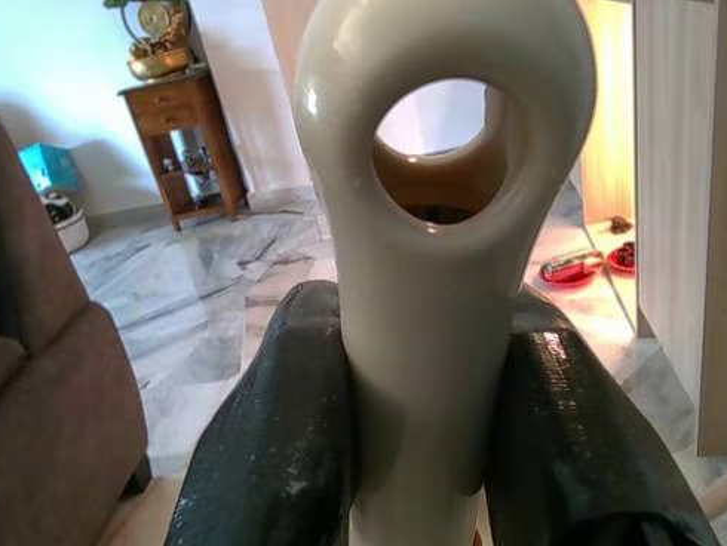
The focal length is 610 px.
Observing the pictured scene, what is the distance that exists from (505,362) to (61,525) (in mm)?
1087

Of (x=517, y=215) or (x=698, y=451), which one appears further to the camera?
(x=698, y=451)

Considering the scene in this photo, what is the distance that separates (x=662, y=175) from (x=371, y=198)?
3.597 ft

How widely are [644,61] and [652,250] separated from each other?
13.63 inches

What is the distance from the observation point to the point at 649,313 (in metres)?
1.219

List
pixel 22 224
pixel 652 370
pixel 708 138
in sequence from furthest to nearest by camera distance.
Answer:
pixel 652 370, pixel 22 224, pixel 708 138

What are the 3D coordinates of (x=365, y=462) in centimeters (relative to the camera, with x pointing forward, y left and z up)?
(7.8, 0.0, -2.5)

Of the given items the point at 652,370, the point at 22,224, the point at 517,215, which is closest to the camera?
the point at 517,215

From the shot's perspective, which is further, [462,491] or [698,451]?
[698,451]

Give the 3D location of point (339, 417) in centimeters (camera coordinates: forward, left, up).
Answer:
(6.3, 0.3, -1.5)

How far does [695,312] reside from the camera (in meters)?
0.939

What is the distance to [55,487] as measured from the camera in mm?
942

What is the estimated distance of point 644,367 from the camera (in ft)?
4.062

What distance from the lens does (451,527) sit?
8.7 cm

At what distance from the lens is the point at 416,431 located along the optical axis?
7.2 centimetres

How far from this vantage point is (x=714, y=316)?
89.8 cm

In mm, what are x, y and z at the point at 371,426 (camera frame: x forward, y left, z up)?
(74, -1, -19)

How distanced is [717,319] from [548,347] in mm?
975

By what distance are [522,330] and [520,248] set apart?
0.019m

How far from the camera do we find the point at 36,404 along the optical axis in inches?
36.10

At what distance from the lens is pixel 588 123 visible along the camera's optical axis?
61mm
